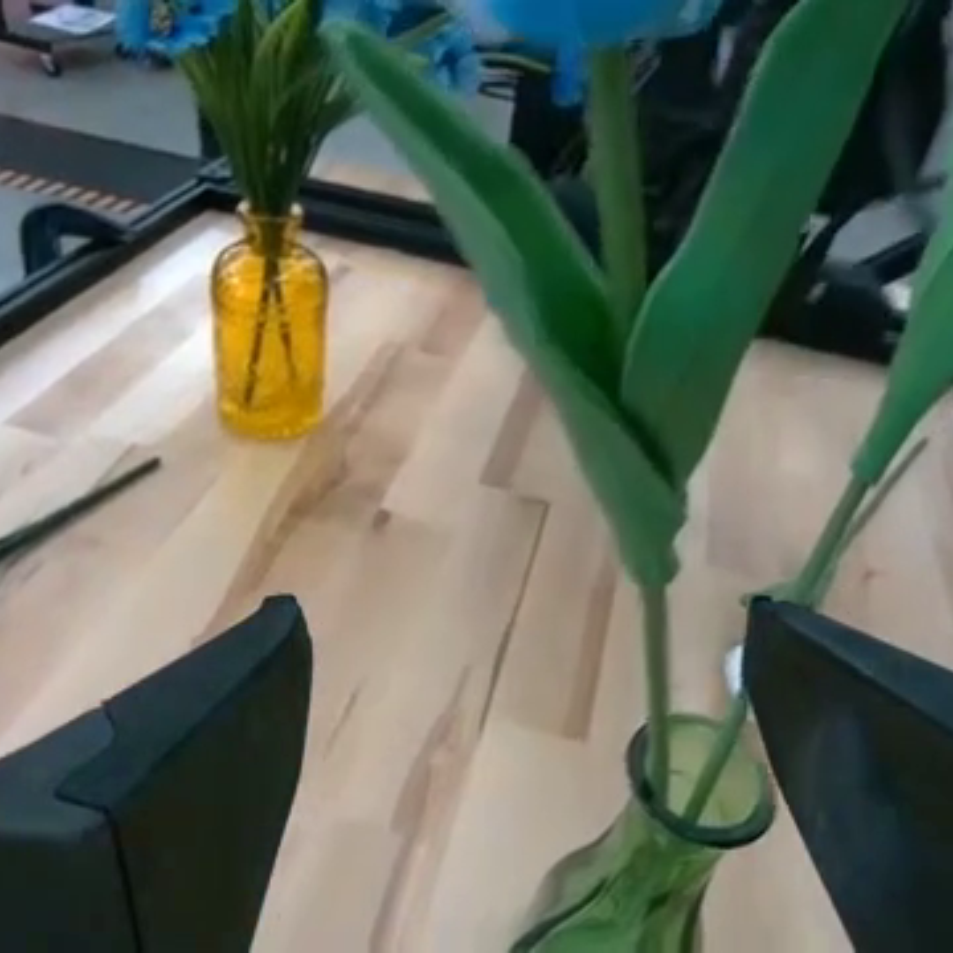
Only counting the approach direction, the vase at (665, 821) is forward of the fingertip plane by 2.5 inches.
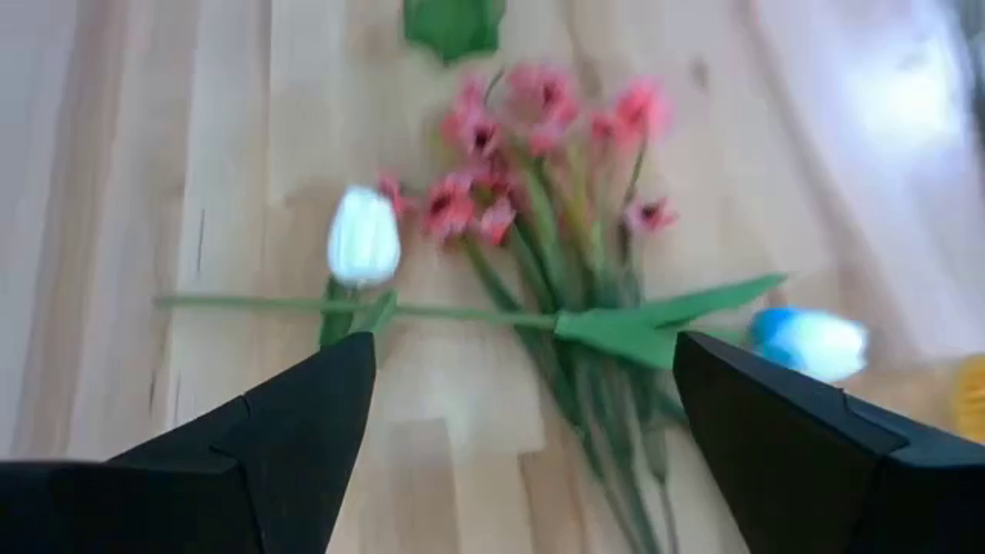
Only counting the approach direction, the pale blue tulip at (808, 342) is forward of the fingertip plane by 4.1 inches.
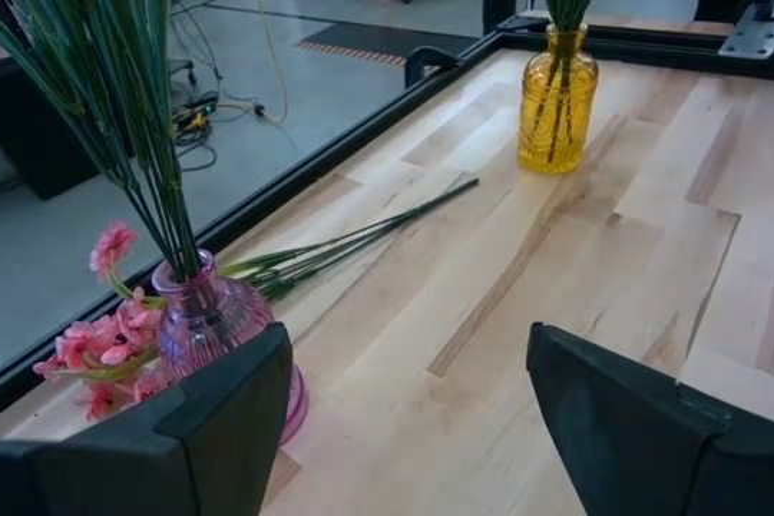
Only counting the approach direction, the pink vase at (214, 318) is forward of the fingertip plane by 4.2 inches.
